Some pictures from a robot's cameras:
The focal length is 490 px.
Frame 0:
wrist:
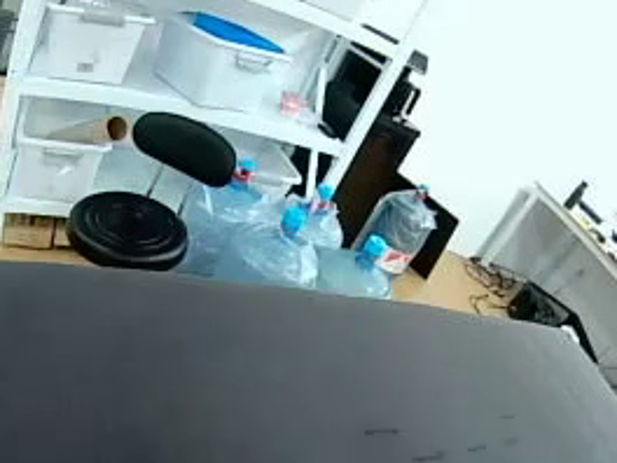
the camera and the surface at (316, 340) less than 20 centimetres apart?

no

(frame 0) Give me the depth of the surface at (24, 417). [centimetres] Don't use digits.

twenty-six centimetres

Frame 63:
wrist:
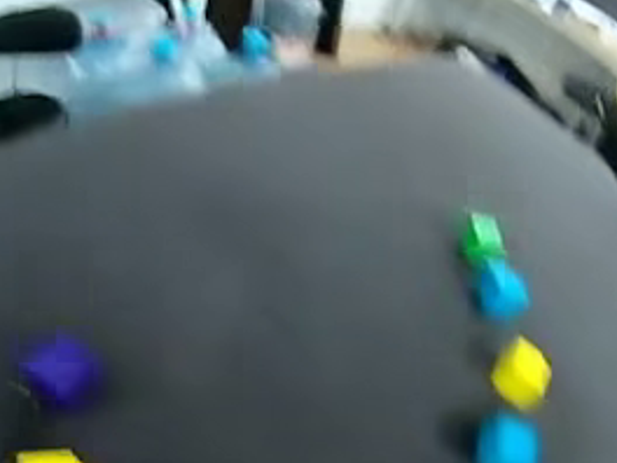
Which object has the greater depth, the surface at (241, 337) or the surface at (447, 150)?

the surface at (447, 150)

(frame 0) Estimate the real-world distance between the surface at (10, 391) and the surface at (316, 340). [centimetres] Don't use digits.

twenty-nine centimetres

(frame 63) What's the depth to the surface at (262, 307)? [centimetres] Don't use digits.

thirty-five centimetres

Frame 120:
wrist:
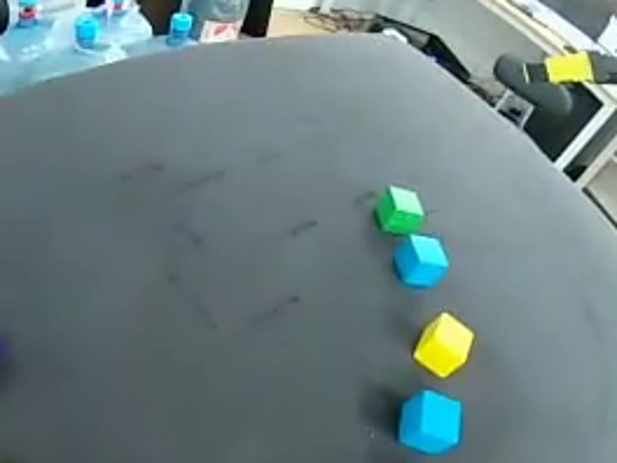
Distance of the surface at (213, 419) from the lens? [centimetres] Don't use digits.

twenty-seven centimetres

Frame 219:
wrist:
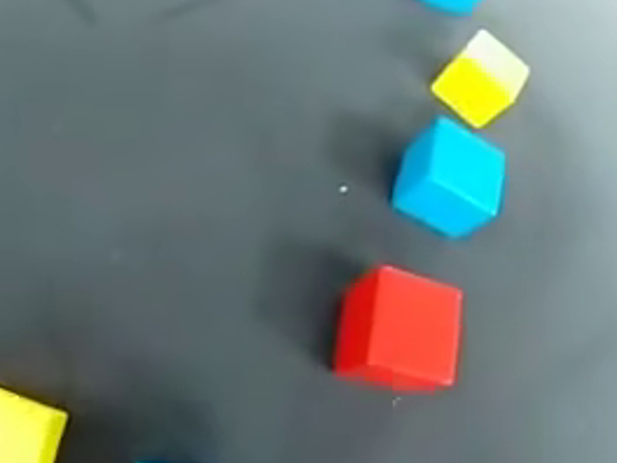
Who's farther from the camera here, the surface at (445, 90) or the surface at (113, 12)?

the surface at (445, 90)

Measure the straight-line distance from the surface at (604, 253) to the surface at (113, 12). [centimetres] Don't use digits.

twenty-six centimetres

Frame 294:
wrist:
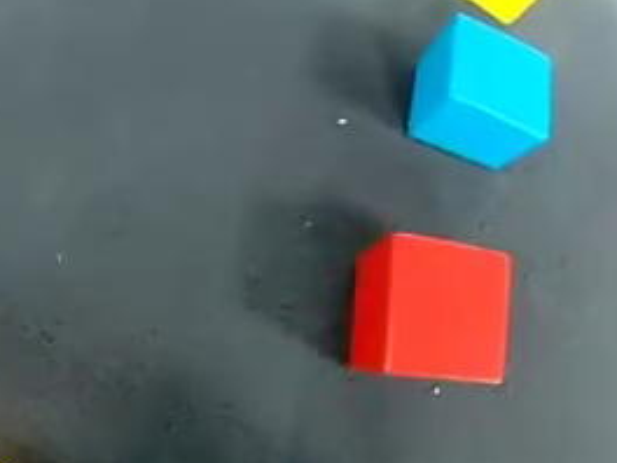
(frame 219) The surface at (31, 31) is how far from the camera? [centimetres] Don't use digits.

eighteen centimetres

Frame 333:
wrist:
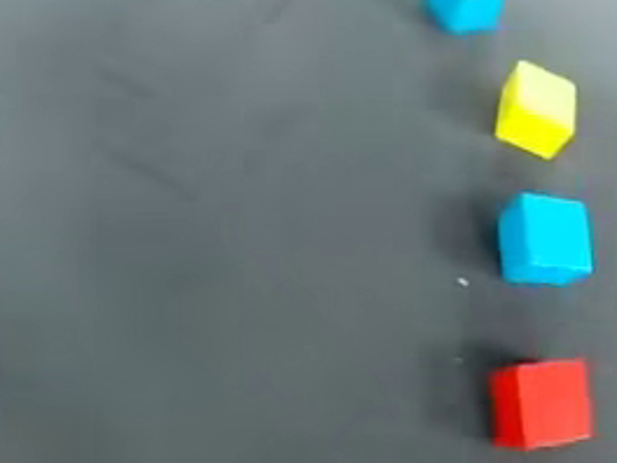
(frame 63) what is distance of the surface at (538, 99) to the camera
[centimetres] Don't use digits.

two hundred fifty-three centimetres

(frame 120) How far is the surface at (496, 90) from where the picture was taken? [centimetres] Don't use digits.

two hundred ninety-eight centimetres

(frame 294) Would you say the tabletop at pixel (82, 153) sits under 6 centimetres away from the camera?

no

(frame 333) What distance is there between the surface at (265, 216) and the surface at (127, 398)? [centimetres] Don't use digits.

ten centimetres

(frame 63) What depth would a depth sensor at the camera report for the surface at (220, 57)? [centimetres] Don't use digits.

one hundred forty centimetres

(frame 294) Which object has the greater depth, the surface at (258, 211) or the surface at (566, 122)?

the surface at (566, 122)

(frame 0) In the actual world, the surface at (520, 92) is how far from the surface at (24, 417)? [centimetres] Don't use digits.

two hundred eighty-one centimetres

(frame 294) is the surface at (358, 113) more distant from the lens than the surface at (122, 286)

yes

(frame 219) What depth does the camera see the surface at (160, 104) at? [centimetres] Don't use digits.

eighteen centimetres

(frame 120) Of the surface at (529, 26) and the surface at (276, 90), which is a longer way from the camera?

the surface at (529, 26)

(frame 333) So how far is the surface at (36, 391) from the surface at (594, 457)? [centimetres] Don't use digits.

twenty-six centimetres

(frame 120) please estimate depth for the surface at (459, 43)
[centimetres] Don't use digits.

three hundred four centimetres

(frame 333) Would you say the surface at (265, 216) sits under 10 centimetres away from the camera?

no

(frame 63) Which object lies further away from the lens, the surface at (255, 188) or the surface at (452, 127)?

the surface at (452, 127)

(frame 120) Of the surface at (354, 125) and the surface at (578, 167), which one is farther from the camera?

the surface at (578, 167)

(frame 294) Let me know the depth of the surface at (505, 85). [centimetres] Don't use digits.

twelve centimetres

